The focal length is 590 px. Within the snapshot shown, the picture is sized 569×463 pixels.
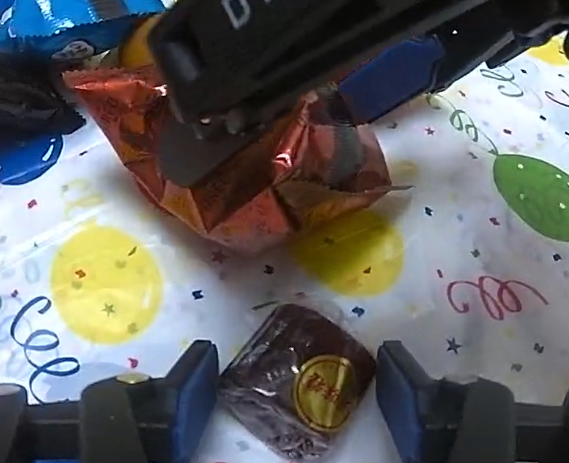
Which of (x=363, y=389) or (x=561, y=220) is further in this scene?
(x=561, y=220)

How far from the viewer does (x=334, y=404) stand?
0.145 meters

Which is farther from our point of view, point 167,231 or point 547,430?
point 167,231

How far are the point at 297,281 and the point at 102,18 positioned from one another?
0.407ft

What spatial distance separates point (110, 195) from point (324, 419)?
0.114 m

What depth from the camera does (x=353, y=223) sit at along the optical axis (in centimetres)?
20.7

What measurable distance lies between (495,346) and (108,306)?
124 mm

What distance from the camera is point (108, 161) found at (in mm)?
217

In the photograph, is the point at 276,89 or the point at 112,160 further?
the point at 112,160

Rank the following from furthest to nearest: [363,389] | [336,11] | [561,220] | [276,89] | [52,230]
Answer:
1. [561,220]
2. [52,230]
3. [363,389]
4. [276,89]
5. [336,11]

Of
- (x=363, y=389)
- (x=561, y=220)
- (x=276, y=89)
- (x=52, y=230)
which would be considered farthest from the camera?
(x=561, y=220)

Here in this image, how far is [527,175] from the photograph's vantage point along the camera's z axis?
0.229 m

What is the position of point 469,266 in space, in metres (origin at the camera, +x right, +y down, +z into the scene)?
(0.064, 0.013, 0.199)

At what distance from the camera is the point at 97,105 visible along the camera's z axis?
0.590ft

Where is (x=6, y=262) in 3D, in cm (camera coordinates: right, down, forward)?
(-9.5, 1.1, 18.6)

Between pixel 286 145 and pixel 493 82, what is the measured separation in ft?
0.517

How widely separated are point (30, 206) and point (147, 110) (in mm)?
62

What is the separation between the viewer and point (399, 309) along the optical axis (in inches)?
7.37

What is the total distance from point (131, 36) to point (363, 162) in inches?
4.45

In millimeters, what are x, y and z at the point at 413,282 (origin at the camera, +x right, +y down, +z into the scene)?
(43, 17, 194)

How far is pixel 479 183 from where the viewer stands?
0.224 meters

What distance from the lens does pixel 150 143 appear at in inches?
7.17

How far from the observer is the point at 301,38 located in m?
0.087
